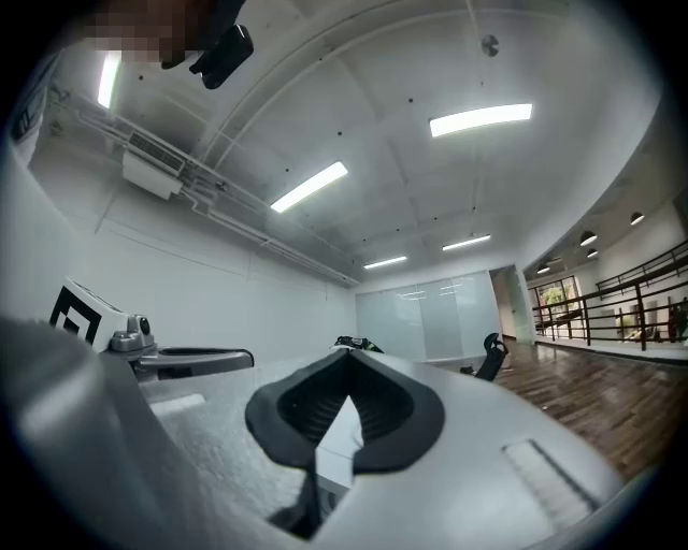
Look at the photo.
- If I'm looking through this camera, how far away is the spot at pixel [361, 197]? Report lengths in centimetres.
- Somewhere near 274.8 centimetres.
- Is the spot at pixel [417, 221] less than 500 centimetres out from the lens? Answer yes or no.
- Yes.
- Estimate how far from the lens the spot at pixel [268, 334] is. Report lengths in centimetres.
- 253.1 centimetres, roughly.
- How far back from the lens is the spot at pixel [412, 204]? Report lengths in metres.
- That's 2.910 metres.
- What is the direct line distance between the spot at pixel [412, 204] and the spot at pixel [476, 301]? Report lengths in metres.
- Roughly 2.808 metres.
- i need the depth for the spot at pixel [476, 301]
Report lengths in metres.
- 3.315 metres.
